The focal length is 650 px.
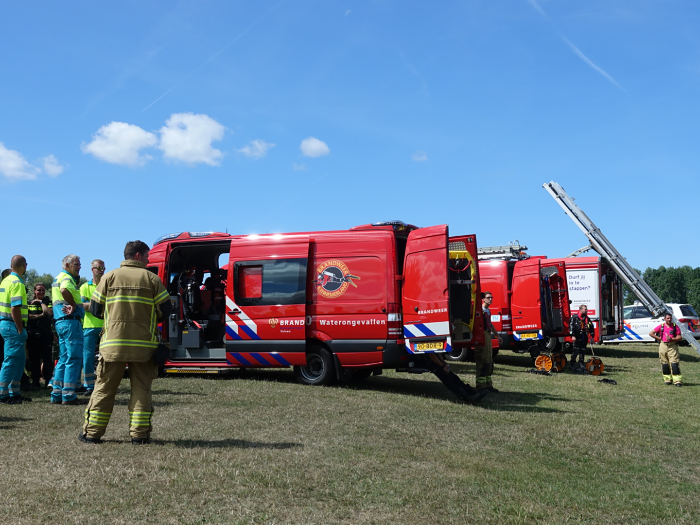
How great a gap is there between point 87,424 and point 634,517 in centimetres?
445

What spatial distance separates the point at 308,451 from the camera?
5.83 m

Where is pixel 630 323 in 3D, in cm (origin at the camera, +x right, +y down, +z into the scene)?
(1051, 231, 2416)

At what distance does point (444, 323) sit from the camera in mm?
9555

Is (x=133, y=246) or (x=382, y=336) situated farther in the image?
(x=382, y=336)

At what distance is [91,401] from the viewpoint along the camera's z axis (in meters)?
5.82

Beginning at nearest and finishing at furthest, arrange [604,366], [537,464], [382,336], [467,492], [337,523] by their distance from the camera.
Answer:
[337,523]
[467,492]
[537,464]
[382,336]
[604,366]

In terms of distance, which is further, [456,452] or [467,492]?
[456,452]

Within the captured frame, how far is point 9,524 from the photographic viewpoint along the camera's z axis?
370cm

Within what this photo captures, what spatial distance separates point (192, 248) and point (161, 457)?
774 cm

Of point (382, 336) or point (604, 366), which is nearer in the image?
point (382, 336)

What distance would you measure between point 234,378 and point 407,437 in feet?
19.2

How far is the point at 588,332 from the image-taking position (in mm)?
16220

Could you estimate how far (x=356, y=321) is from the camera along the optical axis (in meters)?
10.5

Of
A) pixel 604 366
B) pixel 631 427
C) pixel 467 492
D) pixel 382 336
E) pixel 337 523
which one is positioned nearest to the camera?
pixel 337 523

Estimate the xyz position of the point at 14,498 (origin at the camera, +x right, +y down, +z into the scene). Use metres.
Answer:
(-2.06, 1.46, 4.11)

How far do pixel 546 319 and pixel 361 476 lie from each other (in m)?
13.0

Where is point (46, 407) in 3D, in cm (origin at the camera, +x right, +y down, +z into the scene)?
(-356, 170, 784)

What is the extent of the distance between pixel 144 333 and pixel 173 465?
1.38 meters

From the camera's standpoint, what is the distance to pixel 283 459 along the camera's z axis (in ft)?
17.9

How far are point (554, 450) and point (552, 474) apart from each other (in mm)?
1083

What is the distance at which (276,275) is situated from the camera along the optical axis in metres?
11.1

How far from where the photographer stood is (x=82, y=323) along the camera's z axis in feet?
27.5
